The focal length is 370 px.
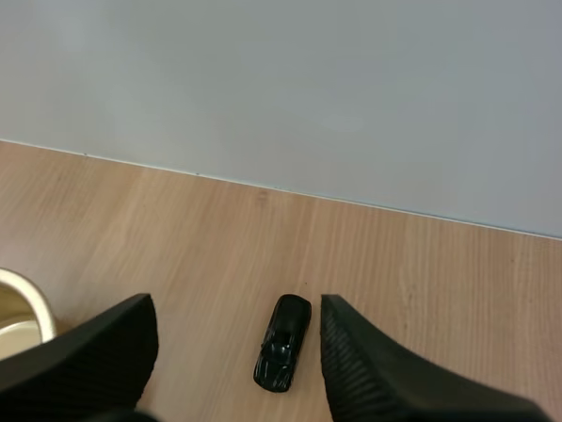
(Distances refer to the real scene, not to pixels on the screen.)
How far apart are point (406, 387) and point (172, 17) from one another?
0.217 meters

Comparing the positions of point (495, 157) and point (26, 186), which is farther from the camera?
point (26, 186)

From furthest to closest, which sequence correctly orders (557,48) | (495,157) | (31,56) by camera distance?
1. (31,56)
2. (495,157)
3. (557,48)

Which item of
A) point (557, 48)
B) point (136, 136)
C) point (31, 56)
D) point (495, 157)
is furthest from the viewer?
point (136, 136)

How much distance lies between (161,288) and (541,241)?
313 millimetres

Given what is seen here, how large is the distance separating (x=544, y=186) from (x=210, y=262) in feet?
0.839

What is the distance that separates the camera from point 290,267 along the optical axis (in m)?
0.305

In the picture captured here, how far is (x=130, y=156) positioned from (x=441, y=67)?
0.998 feet

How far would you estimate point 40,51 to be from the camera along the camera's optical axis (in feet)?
0.871

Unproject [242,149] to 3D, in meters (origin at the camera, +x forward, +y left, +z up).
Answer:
(0.305, 0.032, 0.052)

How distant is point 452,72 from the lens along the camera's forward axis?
0.614 feet

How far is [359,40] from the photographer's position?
186mm

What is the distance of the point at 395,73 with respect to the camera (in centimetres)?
19.8

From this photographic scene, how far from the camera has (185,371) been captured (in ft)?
0.897

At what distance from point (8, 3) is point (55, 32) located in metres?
0.028

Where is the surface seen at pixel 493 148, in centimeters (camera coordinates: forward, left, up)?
(22.6, -13.2, 3.9)

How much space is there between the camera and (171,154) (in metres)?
0.345

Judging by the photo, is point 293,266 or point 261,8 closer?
point 261,8

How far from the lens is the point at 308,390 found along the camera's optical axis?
25.7cm

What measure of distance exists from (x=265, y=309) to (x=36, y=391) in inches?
9.02

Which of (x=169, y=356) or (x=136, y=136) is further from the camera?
(x=136, y=136)

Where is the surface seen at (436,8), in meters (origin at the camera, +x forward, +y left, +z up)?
(0.162, -0.069, 0.090)

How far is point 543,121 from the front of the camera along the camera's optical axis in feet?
0.650
